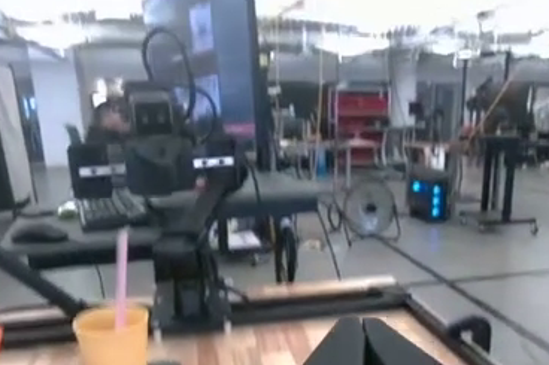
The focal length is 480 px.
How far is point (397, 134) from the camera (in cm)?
535.7
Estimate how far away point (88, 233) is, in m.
1.087
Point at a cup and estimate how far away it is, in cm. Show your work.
Position in the image: (114, 356)
Endpoints: (82, 358), (146, 358)
Size in the image = 146 - 82 = 64 px
True size ≈ 6.6 cm
Depth = focal length × true size / size in the image = 480 × 6.6 / 64 = 49.5 cm
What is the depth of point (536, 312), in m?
2.971
